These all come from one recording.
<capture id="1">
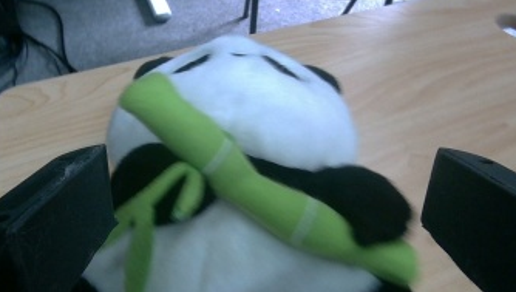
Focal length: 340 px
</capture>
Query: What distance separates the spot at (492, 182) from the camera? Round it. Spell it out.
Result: Seven centimetres
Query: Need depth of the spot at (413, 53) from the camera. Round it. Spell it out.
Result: Thirty-six centimetres
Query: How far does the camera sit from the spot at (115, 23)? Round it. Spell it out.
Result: One hundred thirty-five centimetres
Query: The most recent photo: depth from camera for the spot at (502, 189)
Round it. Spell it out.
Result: Seven centimetres
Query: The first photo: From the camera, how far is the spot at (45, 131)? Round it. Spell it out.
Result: Twenty-six centimetres
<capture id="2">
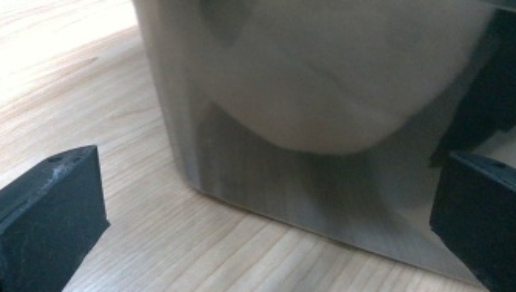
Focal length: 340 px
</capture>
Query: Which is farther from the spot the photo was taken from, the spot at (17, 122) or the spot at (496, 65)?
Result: The spot at (17, 122)
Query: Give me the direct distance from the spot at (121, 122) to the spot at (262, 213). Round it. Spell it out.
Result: Ten centimetres
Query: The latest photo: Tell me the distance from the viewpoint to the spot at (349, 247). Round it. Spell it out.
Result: Sixteen centimetres
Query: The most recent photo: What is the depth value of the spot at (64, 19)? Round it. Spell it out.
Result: Twenty-five centimetres
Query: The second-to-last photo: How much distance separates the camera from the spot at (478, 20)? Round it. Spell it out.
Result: Forty-one centimetres
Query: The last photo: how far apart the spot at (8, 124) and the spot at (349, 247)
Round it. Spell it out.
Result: Nineteen centimetres
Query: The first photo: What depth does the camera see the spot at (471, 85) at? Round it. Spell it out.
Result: Thirty-four centimetres
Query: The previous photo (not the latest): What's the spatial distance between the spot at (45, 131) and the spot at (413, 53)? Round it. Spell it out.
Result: Thirty-six centimetres
